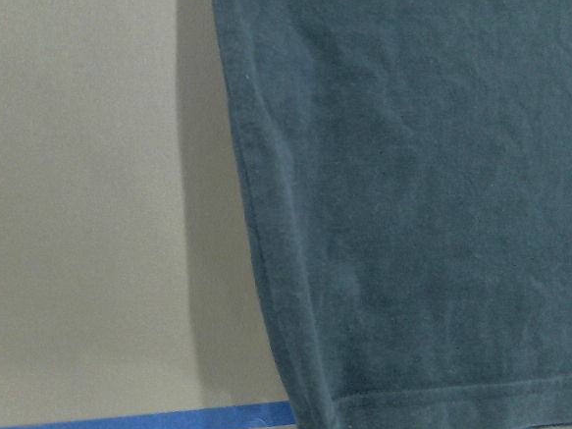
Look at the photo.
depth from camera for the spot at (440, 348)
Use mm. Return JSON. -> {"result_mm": 208}
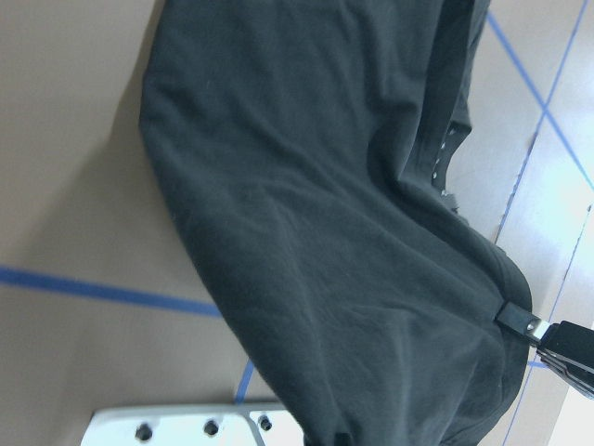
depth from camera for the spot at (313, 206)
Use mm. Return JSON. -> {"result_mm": 353}
